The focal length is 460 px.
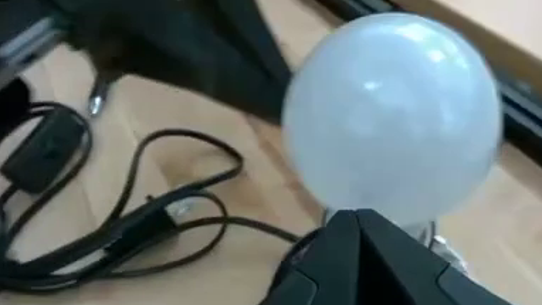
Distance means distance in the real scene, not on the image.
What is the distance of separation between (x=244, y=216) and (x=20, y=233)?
134 millimetres

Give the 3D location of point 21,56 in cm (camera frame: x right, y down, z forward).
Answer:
(-7.7, -3.0, 15.4)

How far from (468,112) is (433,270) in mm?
57

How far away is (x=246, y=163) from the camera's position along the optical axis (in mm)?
302

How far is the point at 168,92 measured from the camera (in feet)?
1.208

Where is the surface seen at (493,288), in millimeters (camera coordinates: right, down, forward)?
(109, 67, 216)

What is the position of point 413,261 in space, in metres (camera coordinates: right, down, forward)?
(0.024, 0.018, 0.076)

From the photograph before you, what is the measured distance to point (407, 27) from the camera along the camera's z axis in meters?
0.121

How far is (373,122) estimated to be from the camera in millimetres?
114

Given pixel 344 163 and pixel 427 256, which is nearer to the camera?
pixel 427 256

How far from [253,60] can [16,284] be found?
0.193m

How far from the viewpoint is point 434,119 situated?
112 millimetres

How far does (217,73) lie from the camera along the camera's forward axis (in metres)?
0.158

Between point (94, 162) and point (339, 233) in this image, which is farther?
point (94, 162)

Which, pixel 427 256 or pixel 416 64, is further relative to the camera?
pixel 416 64

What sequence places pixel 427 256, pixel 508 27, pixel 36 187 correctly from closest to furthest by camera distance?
pixel 427 256 → pixel 36 187 → pixel 508 27

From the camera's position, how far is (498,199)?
25.2 centimetres

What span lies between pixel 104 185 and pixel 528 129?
0.267 m

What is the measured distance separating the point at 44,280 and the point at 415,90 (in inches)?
9.14

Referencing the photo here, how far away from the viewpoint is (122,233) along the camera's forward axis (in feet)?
0.896

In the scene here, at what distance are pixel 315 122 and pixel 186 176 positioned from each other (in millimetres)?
193

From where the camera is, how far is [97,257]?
26.7 cm

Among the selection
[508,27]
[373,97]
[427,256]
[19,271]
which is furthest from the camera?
[508,27]
